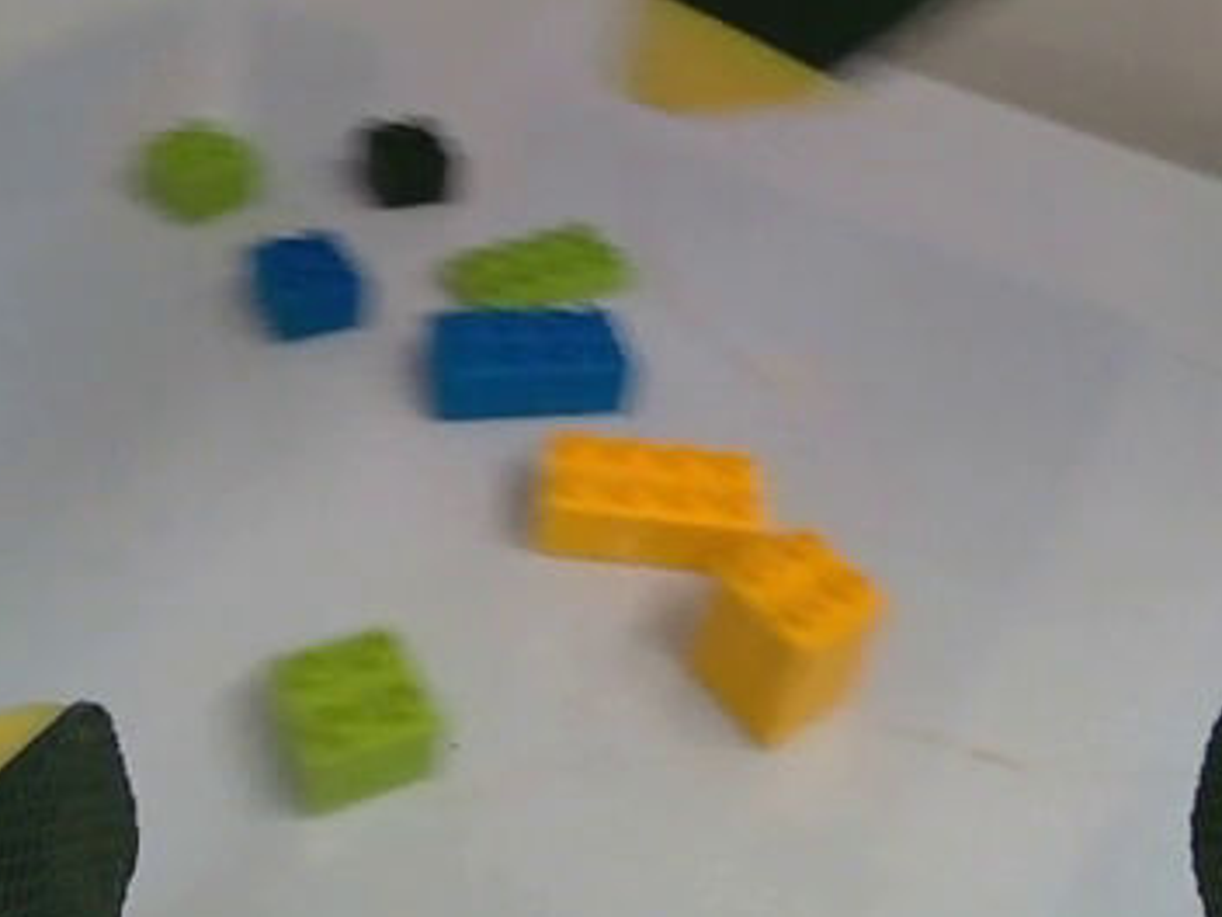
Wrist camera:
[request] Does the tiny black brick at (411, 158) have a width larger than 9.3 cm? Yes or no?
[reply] no
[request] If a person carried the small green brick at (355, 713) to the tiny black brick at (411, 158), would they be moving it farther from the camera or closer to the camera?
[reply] farther
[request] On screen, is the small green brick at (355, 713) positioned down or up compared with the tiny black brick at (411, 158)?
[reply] down
